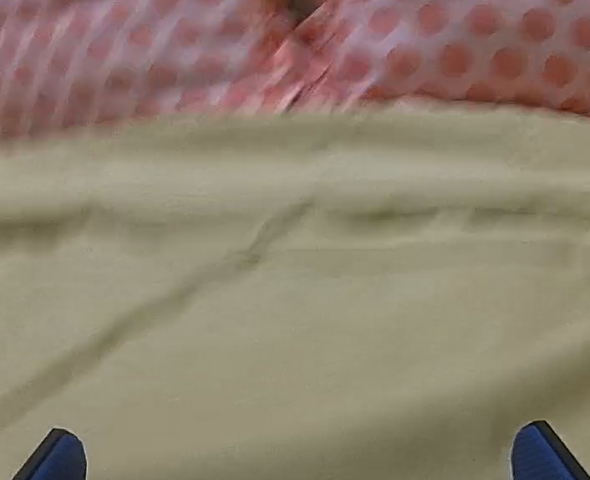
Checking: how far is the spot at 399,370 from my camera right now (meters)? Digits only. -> 0.155
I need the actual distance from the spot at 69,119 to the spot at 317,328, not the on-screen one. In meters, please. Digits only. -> 0.398
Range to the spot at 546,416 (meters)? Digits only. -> 0.127
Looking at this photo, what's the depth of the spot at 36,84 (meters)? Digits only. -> 0.463
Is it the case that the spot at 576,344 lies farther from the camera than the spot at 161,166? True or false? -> false
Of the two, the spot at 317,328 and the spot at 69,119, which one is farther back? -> spot at 69,119
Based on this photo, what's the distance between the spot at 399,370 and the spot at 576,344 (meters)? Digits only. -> 0.058
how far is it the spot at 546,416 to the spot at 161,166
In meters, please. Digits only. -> 0.248
